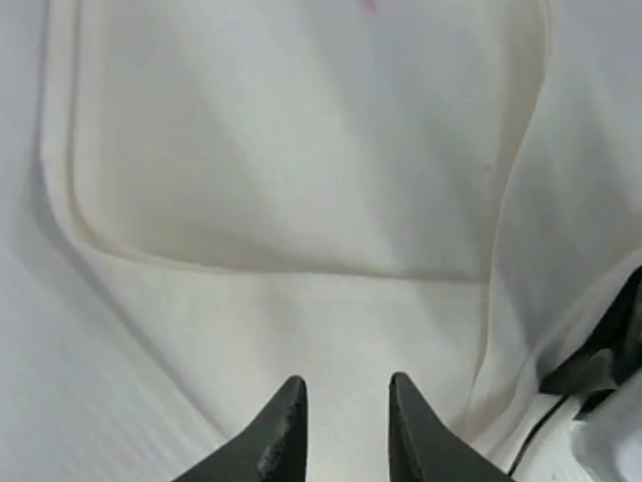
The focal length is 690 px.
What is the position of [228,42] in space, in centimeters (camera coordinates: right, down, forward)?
(-3.5, -7.6, 27.5)

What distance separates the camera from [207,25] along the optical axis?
27.2cm

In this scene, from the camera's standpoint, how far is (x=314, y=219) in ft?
0.938

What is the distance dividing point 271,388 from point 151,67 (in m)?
0.131

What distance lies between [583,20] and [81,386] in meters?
0.290

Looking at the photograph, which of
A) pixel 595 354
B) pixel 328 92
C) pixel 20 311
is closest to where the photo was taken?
pixel 20 311

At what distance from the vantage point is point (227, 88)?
0.274m

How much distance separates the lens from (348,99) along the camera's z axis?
29.4 cm

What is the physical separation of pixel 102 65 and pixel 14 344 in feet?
0.341

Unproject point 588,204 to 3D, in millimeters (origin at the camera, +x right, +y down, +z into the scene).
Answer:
(136, -19, 346)

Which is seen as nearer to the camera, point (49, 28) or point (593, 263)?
point (49, 28)

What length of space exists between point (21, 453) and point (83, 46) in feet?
0.478

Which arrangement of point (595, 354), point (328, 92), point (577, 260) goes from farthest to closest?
point (577, 260), point (328, 92), point (595, 354)

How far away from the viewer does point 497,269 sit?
0.323 m

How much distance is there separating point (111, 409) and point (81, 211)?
0.073 meters

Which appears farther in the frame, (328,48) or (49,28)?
(328,48)

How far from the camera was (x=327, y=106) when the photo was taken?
0.952 ft

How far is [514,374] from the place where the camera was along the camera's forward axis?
32.4 cm

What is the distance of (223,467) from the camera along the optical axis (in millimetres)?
93

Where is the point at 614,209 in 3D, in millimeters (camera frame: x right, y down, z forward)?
(153, -16, 353)

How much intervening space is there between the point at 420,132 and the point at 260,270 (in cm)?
9.6

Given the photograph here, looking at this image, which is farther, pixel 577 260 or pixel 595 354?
pixel 577 260

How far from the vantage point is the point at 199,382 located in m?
0.265
